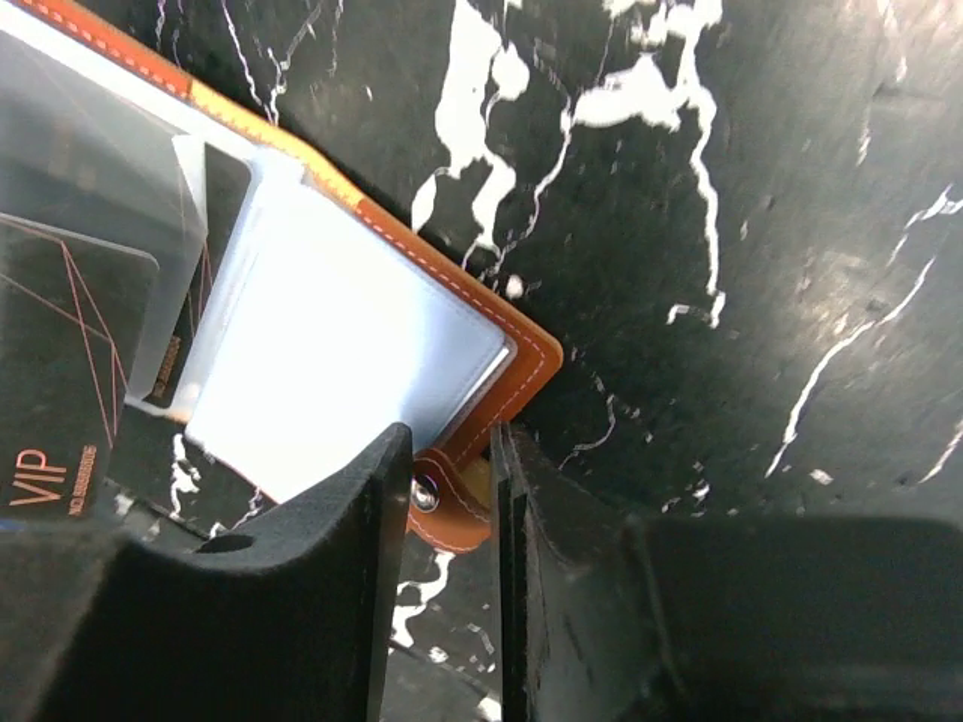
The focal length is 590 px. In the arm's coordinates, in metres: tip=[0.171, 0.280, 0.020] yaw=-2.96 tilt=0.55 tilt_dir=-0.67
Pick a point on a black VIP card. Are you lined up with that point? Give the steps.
Black VIP card: at (60, 391)
Going straight down, the gripper lands at: (450, 433)
Gap right in the image ~ -0.077 m
Gap up in the image ~ 0.017 m
Image right, in the arm's axes = (cos(yaw), sin(yaw)) = (cos(-2.96), sin(-2.96)) = (-0.984, -0.181)
Image up, in the arm's axes = (-sin(yaw), cos(yaw)) = (0.181, -0.984)
Move = gap right * image right + gap up * image up = -0.077 * (-0.984, -0.181) + 0.017 * (0.181, -0.984) = (0.079, -0.003) m
New position = tip + move = (0.171, 0.280) + (0.079, -0.003) = (0.250, 0.277) m
Length of the move = sqrt(0.079**2 + (-0.003)**2) = 0.079 m
Lined up (within 0.02 m)? 0.079 >= 0.02, so no
